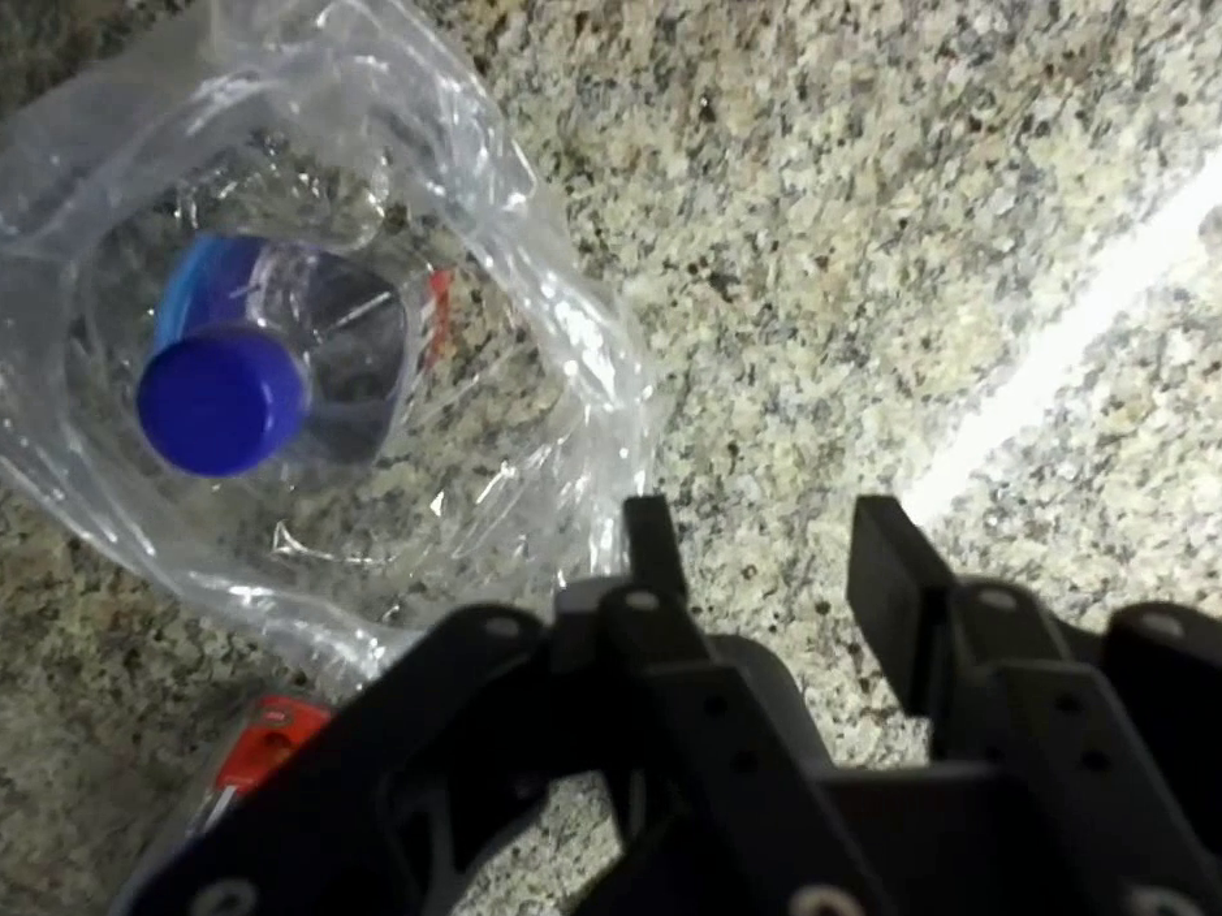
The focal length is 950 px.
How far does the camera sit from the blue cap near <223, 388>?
~19.7 centimetres
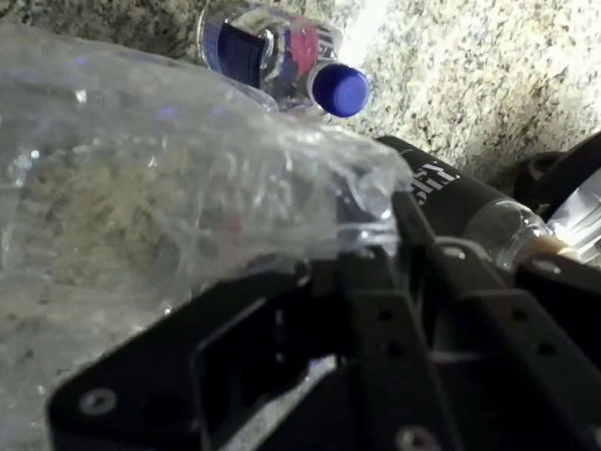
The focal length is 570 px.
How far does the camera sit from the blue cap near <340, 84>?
~32.8 centimetres
